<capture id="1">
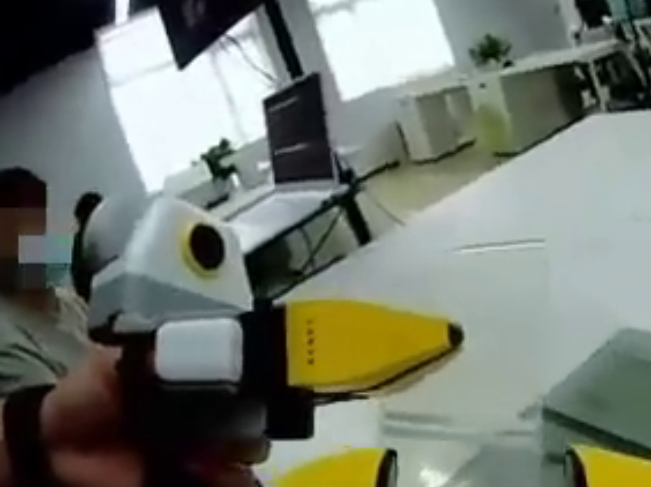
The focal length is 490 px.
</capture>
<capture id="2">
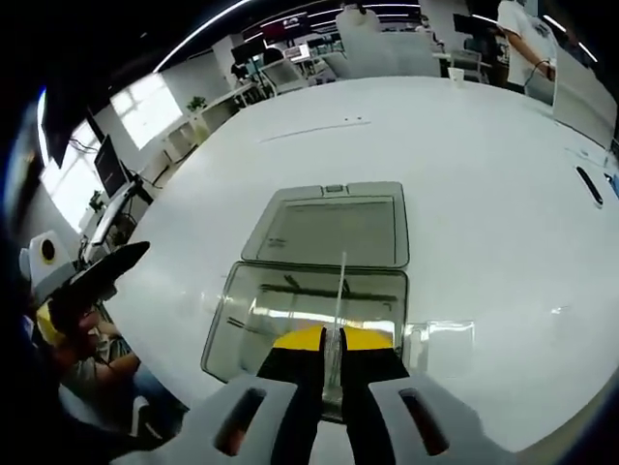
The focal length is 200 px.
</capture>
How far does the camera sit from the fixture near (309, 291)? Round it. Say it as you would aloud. Twenty centimetres
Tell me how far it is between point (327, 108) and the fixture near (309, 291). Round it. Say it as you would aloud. Fifty-six centimetres
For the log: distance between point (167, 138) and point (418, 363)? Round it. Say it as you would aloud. Five hundred five centimetres
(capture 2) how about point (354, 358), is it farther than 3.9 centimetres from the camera Yes
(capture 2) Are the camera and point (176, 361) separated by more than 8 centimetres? Yes
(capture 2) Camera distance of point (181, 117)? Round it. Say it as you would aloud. Three hundred forty-six centimetres
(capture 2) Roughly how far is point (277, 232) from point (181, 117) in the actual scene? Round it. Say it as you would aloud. Five hundred sixty-three centimetres
